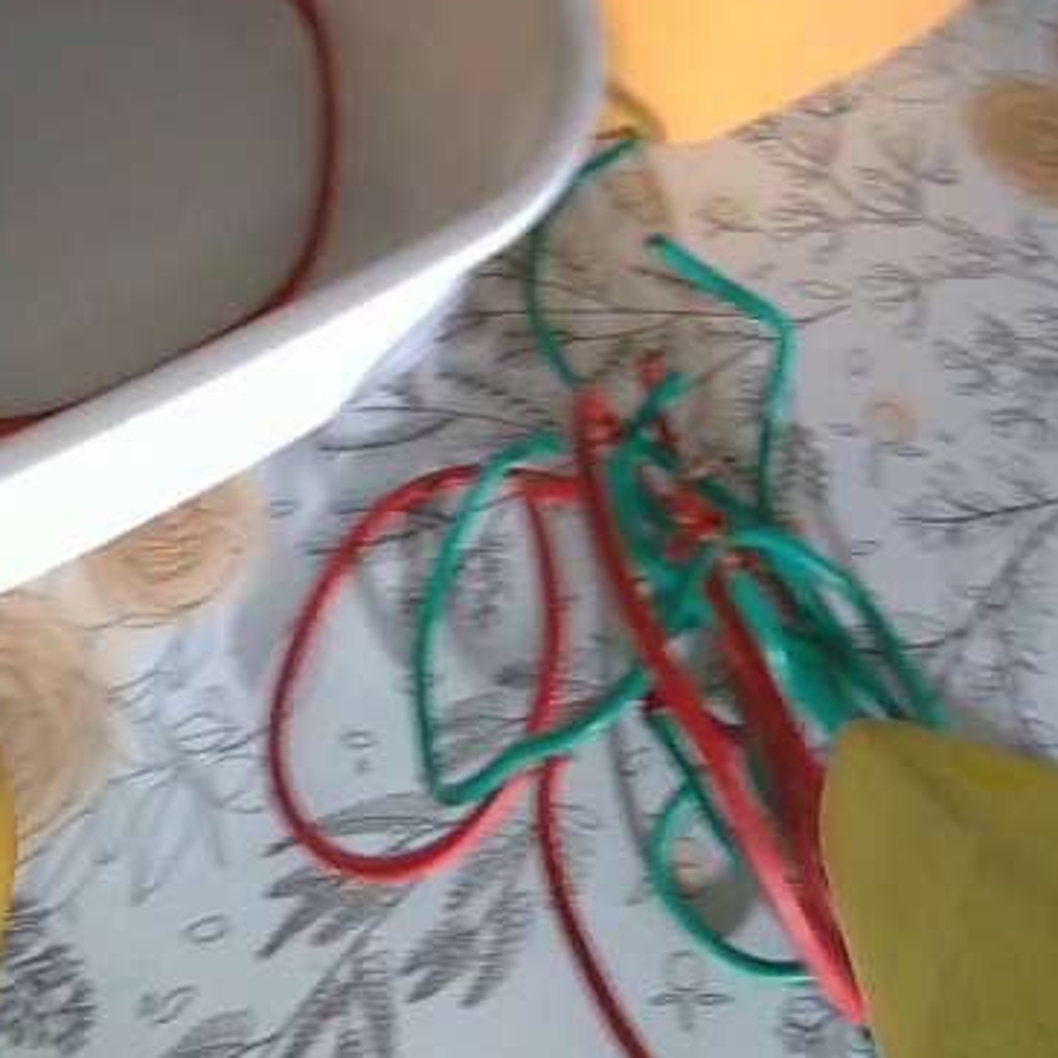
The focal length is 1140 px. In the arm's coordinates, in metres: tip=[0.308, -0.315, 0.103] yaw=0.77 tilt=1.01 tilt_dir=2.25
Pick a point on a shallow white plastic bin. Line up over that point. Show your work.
Shallow white plastic bin: pixel (74, 190)
Where the gripper would land: (333, 908)
Gap right in the image ≈ -0.052 m
Gap up in the image ≈ 0.123 m
Image right, in the arm's axes = (cos(yaw), sin(yaw)) = (cos(0.77), sin(0.77)) = (0.718, 0.696)
Image up, in the arm's axes = (-sin(yaw), cos(yaw)) = (-0.696, 0.718)
Move = gap right · image right + gap up · image up = -0.052 · (0.718, 0.696) + 0.123 · (-0.696, 0.718) = (-0.123, 0.052) m
Goal = tip + move = (0.308, -0.315) + (-0.123, 0.052) = (0.185, -0.263) m
Length of the move = √((-0.123)² + 0.052²) = 0.134 m
Lined up before the move (within 0.02 m)? 0.134 ≥ 0.02, so no
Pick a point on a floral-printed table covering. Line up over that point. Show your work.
Floral-printed table covering: pixel (1036, 233)
Where the gripper would land: (333, 908)
Gap right in the image ≈ 0.153 m
Gap up in the image ≈ 0.136 m
Image right, in the arm's axes = (cos(yaw), sin(yaw)) = (cos(0.77), sin(0.77)) = (0.718, 0.696)
Image up, in the arm's axes = (-sin(yaw), cos(yaw)) = (-0.696, 0.718)
Move = gap right · image right + gap up · image up = 0.153 · (0.718, 0.696) + 0.136 · (-0.696, 0.718) = (0.015, 0.204) m
Goal = tip + move = (0.308, -0.315) + (0.015, 0.204) = (0.323, -0.111) m
Length of the move = √(0.015² + 0.204²) = 0.205 m
Lined up before the move (within 0.02 m)? 0.205 ≥ 0.02, so no
